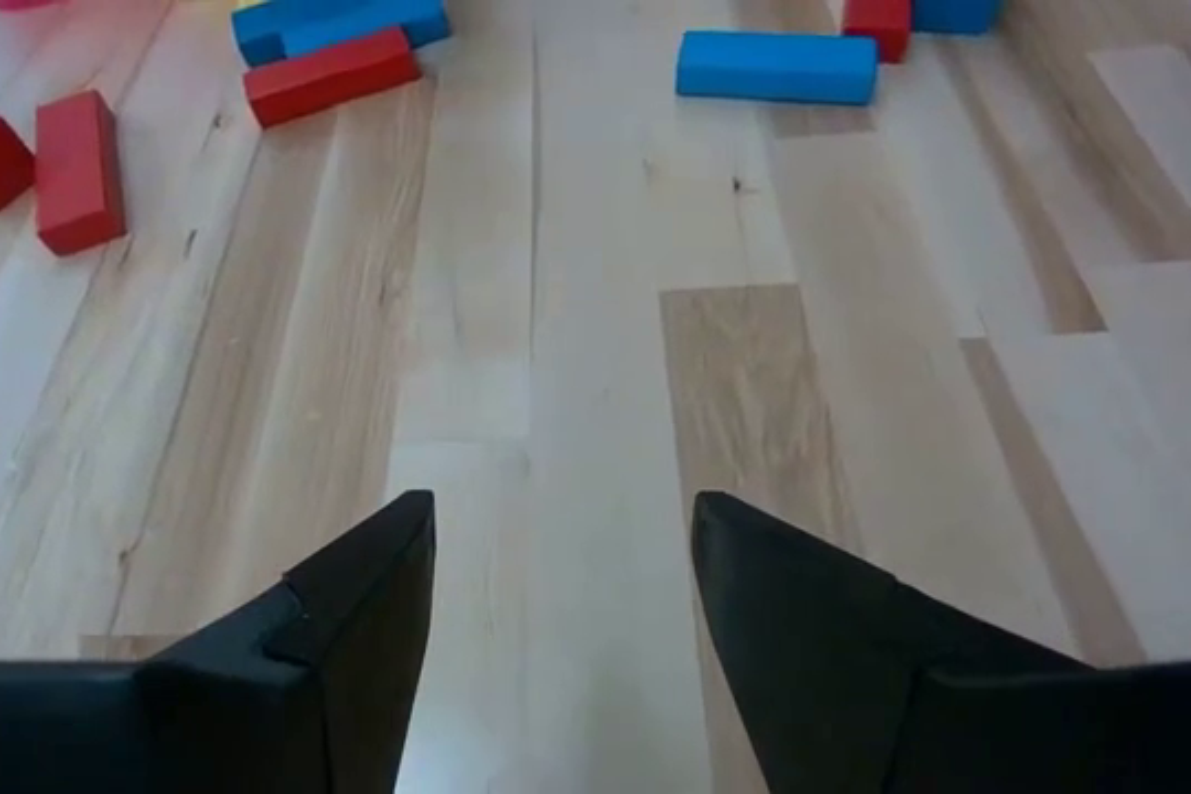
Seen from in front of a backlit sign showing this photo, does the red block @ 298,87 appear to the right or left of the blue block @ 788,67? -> left
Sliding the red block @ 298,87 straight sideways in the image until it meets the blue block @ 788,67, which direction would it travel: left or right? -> right
